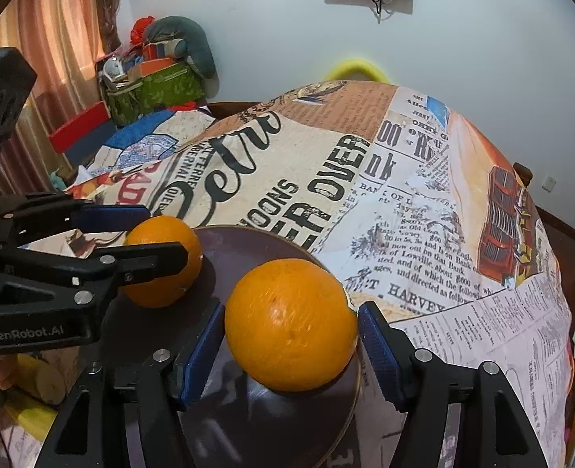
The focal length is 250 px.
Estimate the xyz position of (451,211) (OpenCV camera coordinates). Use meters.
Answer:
(0.179, -0.026, 0.228)

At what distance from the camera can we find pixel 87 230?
121 mm

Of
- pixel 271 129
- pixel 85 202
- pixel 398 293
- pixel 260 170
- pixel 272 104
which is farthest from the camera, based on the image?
pixel 272 104

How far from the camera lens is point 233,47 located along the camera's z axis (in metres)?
1.139

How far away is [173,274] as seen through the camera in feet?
0.405

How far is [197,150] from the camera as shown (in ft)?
0.961

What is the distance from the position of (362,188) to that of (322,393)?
0.705 ft

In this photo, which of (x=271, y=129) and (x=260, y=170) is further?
(x=271, y=129)

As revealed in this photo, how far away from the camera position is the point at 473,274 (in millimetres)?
174

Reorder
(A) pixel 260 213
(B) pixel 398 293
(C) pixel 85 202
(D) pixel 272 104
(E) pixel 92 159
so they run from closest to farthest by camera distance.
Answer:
(C) pixel 85 202
(B) pixel 398 293
(A) pixel 260 213
(D) pixel 272 104
(E) pixel 92 159

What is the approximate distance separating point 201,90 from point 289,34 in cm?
71.6

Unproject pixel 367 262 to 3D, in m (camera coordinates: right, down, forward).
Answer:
(0.065, 0.023, 0.195)

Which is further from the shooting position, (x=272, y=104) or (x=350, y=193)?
(x=272, y=104)

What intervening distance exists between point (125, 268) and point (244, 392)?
0.093m

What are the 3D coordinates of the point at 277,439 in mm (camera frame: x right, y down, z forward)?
(-5, 107, 97)

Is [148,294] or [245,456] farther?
[148,294]

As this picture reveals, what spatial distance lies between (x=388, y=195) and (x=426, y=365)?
0.223m

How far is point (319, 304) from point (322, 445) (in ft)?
0.255

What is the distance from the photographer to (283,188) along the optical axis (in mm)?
266

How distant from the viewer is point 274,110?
0.357 metres

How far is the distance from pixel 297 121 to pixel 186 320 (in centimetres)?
31.3

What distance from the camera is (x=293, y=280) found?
0.107 meters

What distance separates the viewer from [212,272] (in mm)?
173
